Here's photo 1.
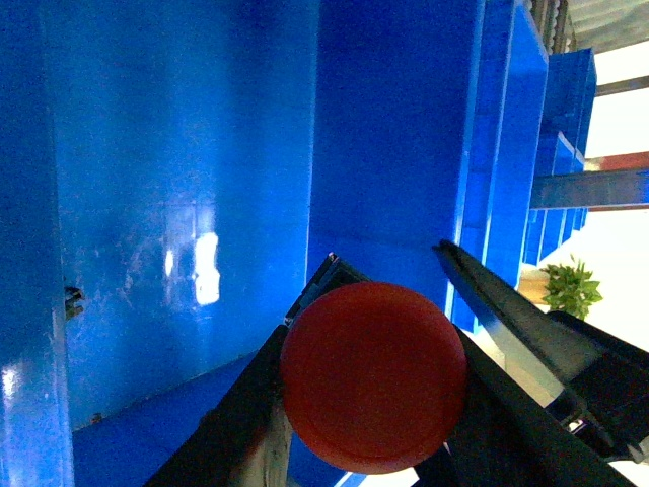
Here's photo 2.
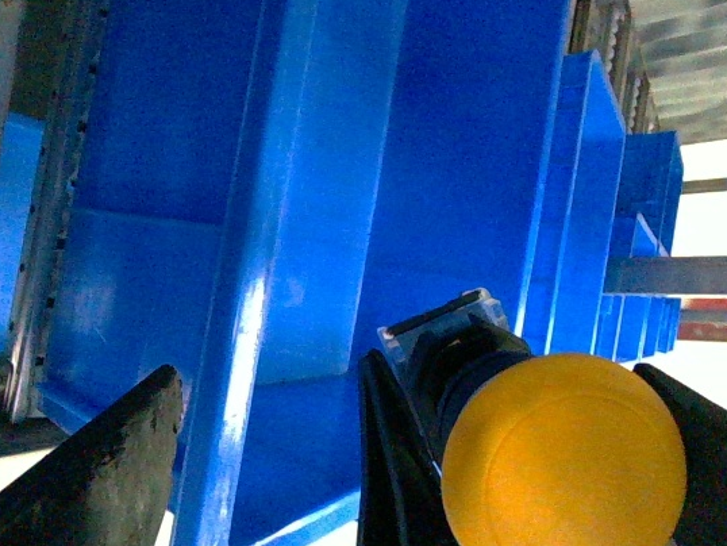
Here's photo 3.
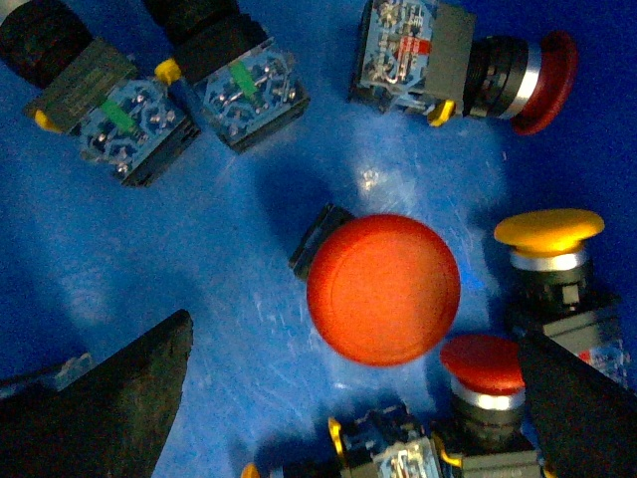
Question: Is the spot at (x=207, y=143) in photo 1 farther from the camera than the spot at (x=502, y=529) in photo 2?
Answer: Yes.

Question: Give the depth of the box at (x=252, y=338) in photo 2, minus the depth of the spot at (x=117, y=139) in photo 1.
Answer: -83 millimeters.

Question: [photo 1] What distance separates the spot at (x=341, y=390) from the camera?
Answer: 76 millimeters.

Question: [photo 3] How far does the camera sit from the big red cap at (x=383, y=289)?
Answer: 93 millimeters.

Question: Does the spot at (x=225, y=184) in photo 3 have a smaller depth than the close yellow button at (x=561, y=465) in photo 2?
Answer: No.

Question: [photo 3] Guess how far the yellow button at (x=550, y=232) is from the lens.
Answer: 145 millimeters.

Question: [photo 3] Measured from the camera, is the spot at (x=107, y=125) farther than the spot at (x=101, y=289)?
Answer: No.

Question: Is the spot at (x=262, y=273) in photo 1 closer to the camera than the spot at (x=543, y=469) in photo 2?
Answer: No.

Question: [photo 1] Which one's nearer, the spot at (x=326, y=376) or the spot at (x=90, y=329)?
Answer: The spot at (x=326, y=376).

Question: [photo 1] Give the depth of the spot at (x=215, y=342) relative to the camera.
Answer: 360 millimeters.

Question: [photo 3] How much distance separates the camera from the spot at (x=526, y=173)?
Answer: 172 millimeters.

